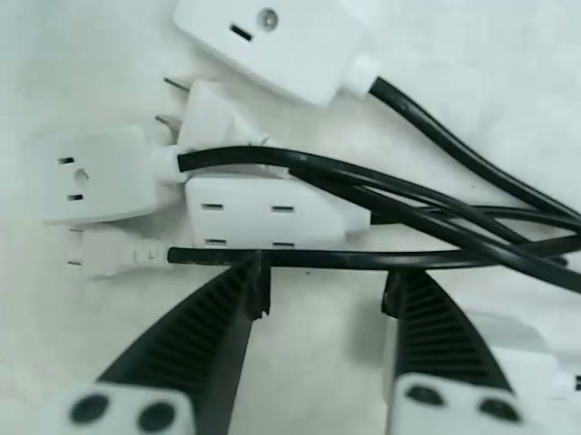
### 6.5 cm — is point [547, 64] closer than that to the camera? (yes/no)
No

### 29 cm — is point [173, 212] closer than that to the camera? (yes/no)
Yes

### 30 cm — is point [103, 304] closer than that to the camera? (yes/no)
Yes

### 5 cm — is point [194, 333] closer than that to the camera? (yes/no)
No

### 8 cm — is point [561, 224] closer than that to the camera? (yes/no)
No

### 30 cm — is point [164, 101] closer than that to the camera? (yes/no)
Yes

